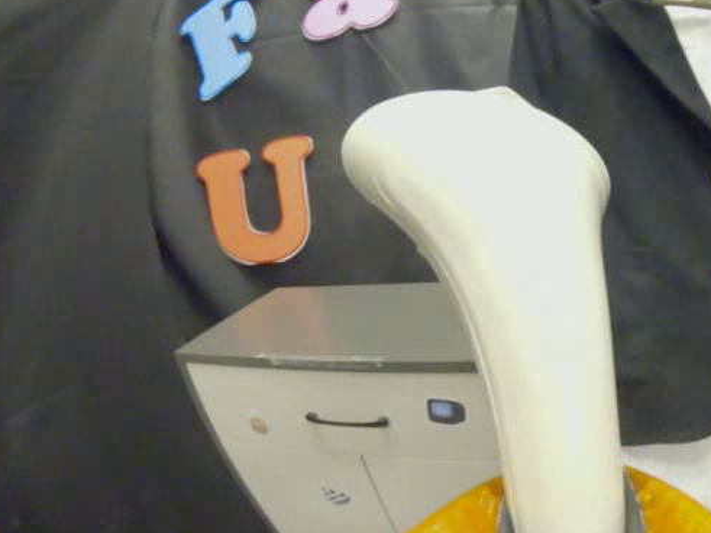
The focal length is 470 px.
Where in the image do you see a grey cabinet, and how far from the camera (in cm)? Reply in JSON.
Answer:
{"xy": [332, 412], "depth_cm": 55.7}

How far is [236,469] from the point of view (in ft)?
2.171

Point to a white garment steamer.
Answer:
[519, 338]

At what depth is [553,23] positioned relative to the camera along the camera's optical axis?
0.391 m

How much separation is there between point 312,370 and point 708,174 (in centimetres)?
49.9

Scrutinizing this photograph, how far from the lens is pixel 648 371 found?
1.243 feet

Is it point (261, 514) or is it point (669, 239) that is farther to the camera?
point (261, 514)

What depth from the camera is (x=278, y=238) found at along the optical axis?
1.027 m

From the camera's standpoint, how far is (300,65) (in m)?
0.923

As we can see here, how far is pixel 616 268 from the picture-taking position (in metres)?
0.387

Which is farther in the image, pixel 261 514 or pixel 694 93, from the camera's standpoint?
pixel 261 514

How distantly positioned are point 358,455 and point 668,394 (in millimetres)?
392

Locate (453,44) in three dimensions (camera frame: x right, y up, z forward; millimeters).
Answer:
(145, 500, 816)

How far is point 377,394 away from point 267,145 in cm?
68.8

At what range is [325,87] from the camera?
918 mm

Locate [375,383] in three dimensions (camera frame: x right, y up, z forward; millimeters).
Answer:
(17, -148, 519)

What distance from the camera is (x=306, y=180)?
3.204 ft

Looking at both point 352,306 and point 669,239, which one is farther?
point 352,306

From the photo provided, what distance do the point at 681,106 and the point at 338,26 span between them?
0.762 m
